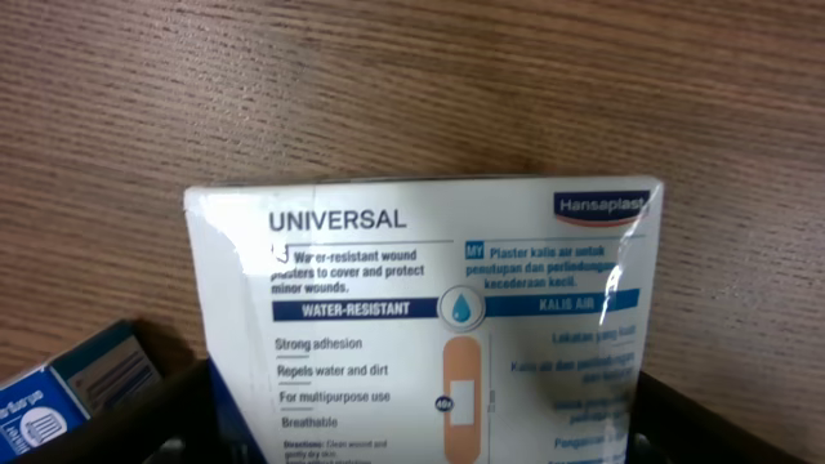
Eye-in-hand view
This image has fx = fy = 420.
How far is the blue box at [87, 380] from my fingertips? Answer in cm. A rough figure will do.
approx 7 cm

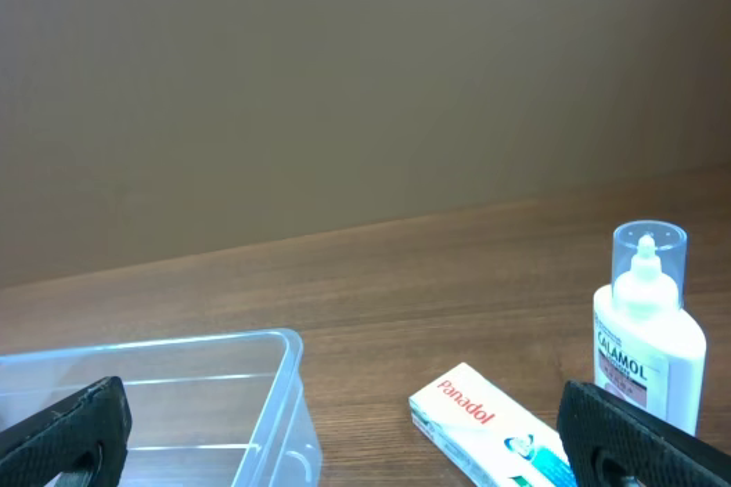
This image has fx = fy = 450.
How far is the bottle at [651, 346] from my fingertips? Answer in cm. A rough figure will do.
approx 18 cm

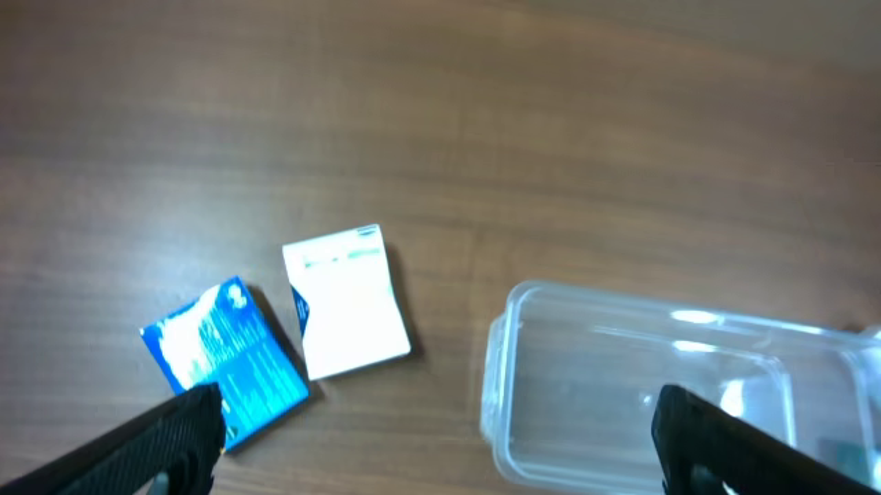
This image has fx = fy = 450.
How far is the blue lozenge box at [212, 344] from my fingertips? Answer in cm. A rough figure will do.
approx 30 cm

